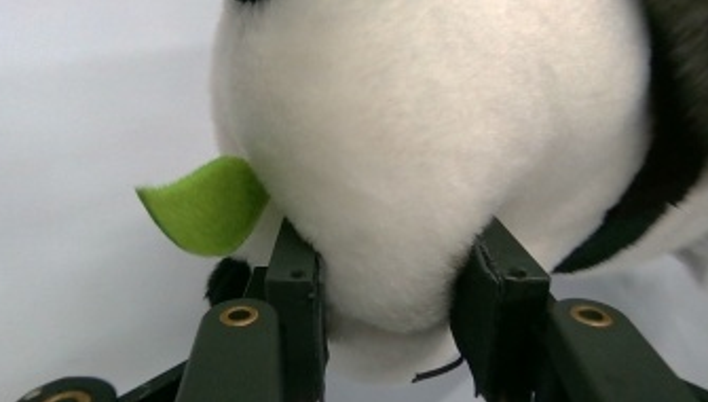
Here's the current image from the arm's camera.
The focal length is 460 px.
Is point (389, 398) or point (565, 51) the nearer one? point (565, 51)
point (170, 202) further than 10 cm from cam no
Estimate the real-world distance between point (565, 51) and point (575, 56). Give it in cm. about 0.3 cm
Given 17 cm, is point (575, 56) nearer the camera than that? yes
